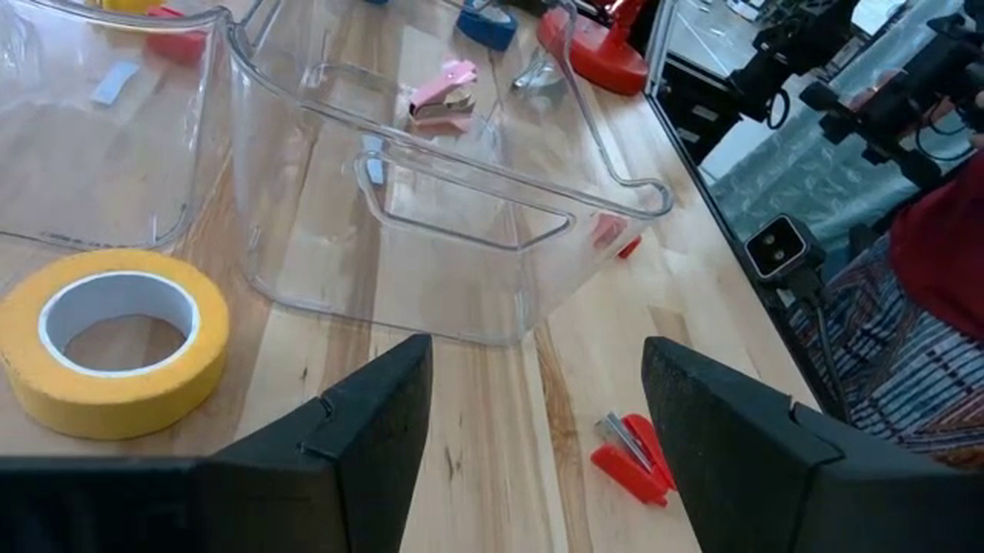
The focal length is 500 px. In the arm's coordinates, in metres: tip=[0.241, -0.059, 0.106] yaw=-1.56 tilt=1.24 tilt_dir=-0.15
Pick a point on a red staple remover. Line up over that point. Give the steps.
Red staple remover: pixel (634, 452)
Where the gripper would land: below the picture
Error right in the picture: about 0.110 m
Error up in the picture: about 0.060 m
Picture right, in the arm's axes = (cos(yaw), sin(yaw)) = (cos(-1.56), sin(-1.56)) = (0.011, -1.000)
Picture up, in the arm's axes = (-sin(yaw), cos(yaw)) = (1.000, 0.011)
Move = error right * picture right + error up * picture up = 0.110 * (0.011, -1.000) + 0.060 * (1.000, 0.011) = (0.061, -0.109) m
Goal = tip + move = (0.241, -0.059) + (0.061, -0.109) = (0.302, -0.168) m
Length of the move = sqrt(0.061^2 + (-0.109)^2) = 0.125 m
Lined up already (within 0.02 m)? 0.125 >= 0.02, so no
